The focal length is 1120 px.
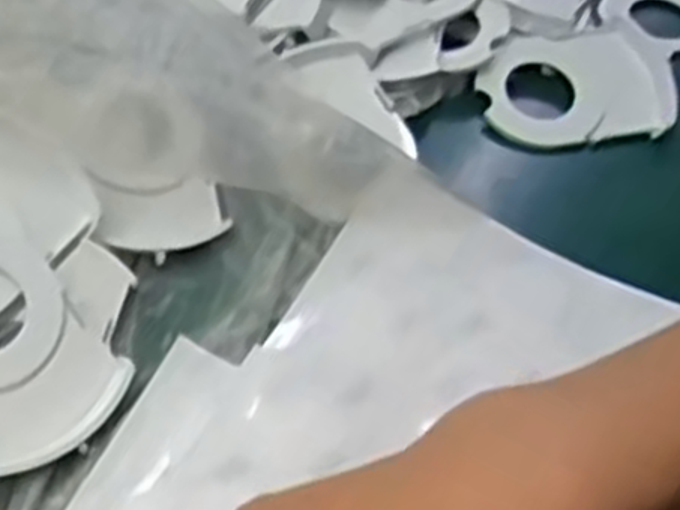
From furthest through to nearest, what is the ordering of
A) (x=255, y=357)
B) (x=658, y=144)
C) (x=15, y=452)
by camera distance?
(x=658, y=144), (x=255, y=357), (x=15, y=452)

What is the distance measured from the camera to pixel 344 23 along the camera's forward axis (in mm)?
471

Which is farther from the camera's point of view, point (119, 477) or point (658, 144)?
point (658, 144)

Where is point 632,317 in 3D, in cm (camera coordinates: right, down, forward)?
(10.2, 2.1, 40.9)

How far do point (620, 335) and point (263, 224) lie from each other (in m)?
0.134

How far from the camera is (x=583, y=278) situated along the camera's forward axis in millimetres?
416

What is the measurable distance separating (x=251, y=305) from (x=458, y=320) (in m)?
0.074

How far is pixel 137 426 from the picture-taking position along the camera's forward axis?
37.2 centimetres

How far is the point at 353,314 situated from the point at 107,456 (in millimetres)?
100

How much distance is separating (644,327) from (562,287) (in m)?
0.031

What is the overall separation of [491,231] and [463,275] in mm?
22

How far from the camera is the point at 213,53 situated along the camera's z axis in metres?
0.413

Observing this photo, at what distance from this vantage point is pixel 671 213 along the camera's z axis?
0.463 m

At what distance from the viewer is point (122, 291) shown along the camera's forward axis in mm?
388

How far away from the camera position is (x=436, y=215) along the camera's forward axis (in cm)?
42.2

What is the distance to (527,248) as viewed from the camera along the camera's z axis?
42.2cm

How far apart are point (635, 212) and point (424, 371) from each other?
0.408 ft

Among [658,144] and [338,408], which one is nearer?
[338,408]

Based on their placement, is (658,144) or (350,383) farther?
(658,144)

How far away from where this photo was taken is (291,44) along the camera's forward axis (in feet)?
1.492

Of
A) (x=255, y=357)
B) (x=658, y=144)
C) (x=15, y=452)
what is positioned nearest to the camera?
(x=15, y=452)

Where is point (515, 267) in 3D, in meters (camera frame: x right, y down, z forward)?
(0.063, 0.004, 0.418)

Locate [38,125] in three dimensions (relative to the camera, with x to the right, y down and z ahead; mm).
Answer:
(-107, -46, 385)
